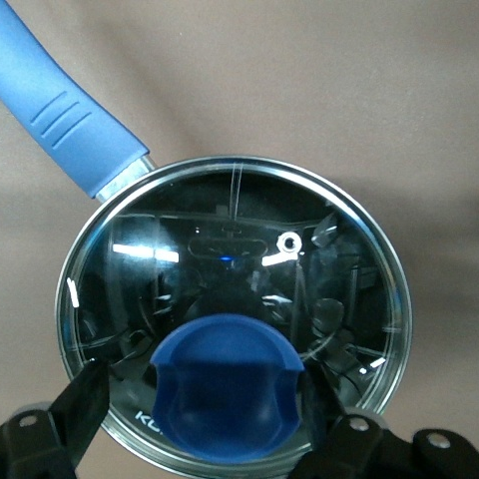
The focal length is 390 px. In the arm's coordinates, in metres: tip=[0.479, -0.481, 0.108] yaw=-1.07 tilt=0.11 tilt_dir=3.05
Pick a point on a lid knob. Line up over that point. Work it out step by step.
Lid knob: at (227, 384)
Spot straight below the gripper: (205, 390)
Gap right in the picture ≈ 0.011 m
Gap up in the picture ≈ 0.016 m
Picture right, in the arm's axes = (cos(yaw), sin(yaw)) = (cos(-1.07), sin(-1.07)) = (0.480, -0.877)
Picture up, in the arm's axes = (-sin(yaw), cos(yaw)) = (0.877, 0.480)
Move = gap right * picture right + gap up * picture up = 0.011 * (0.480, -0.877) + 0.016 * (0.877, 0.480) = (0.019, -0.002) m
Goal = tip + move = (0.479, -0.481) + (0.019, -0.002) = (0.498, -0.483) m
Length of the move = sqrt(0.019^2 + (-0.002)^2) = 0.019 m
Lined up before the move (within 0.02 m)? 0.019 < 0.02, so yes
